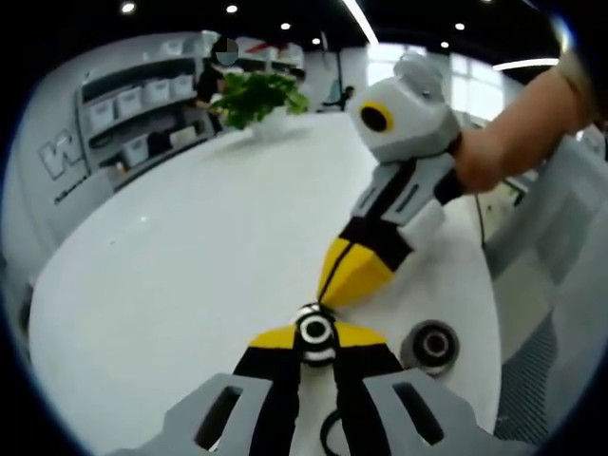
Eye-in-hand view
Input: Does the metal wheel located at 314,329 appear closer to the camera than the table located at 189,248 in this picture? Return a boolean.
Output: true
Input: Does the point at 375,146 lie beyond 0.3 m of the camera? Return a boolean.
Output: false
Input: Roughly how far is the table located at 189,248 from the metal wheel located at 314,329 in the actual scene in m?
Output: 0.197 m
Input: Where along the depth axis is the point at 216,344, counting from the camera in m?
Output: 0.130 m
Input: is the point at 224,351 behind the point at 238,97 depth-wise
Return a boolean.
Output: false
